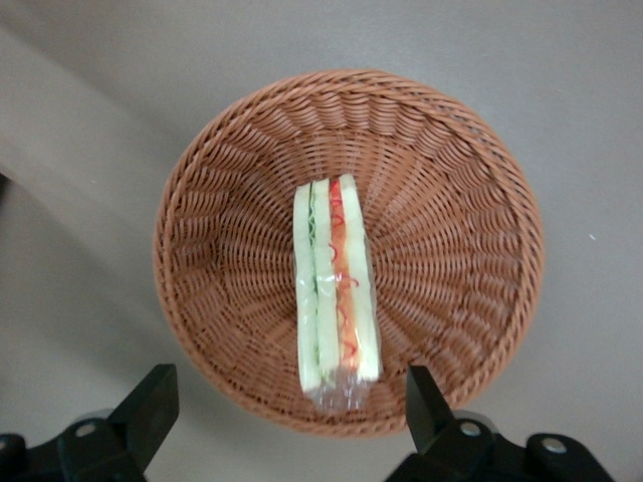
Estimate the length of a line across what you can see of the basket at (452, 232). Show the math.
Physical span ≈ 29.0 cm
Edge pixels: (170, 325), (524, 179)
Apparent span = √((524 − 170)² + (325 − 179)²) = 383 px
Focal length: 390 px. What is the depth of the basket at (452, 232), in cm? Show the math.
Depth = focal length × physical span / apparent span = 390 × 29.0 / 383 = 29.5 cm
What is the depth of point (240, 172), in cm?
31.8
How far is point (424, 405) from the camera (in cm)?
11.9
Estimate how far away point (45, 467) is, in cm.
9.8
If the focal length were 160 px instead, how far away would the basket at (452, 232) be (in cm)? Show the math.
Depth = focal length × physical span / apparent span = 160 × 29.0 / 383 = 12.1 cm
